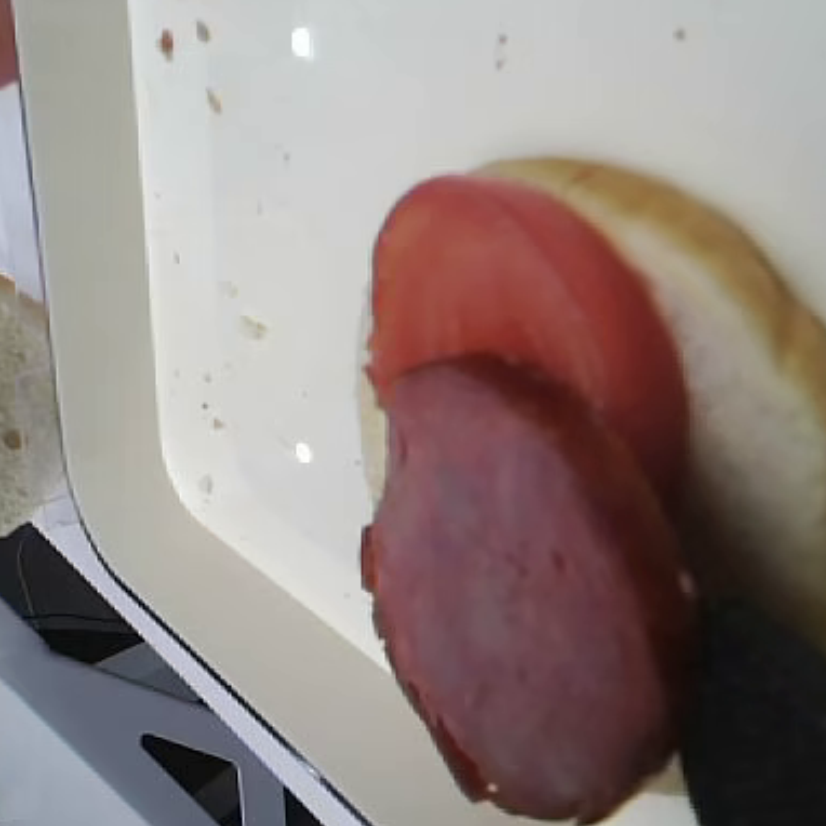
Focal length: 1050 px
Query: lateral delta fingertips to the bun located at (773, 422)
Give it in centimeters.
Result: 5 cm to the right or so.
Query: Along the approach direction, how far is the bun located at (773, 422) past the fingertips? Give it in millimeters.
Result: It's 13 mm.
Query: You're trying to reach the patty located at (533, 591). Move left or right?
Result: The answer is right.
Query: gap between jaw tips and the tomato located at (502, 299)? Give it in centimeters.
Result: Around 5 cm to the tomato located at (502, 299).
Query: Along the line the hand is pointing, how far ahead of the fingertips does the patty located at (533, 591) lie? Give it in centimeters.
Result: 1 cm or so.
